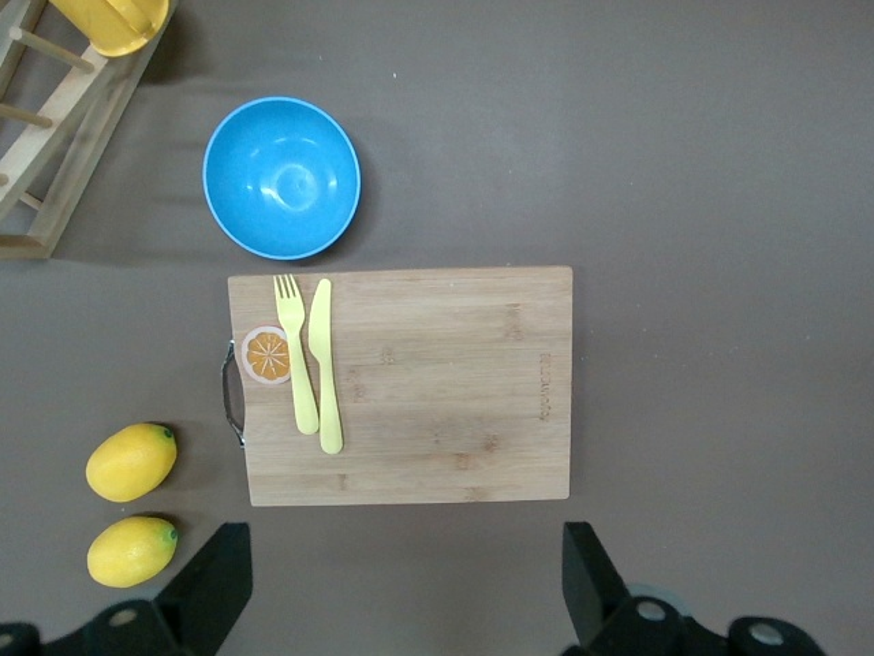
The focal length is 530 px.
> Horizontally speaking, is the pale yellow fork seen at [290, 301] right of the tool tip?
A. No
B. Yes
A
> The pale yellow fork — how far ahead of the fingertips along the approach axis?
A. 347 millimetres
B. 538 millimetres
A
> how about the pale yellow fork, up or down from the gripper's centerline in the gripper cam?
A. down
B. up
B
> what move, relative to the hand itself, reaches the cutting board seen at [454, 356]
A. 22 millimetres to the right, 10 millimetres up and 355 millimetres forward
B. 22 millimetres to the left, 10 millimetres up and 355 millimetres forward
A
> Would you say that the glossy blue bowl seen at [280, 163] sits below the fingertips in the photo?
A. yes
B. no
B
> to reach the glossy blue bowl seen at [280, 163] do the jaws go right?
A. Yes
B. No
B
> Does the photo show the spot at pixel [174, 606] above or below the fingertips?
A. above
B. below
B
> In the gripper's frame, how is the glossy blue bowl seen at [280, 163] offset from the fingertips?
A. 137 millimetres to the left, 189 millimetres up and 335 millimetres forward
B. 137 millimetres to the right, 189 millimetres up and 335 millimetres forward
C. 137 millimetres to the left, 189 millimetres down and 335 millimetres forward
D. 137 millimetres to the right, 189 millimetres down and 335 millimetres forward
A
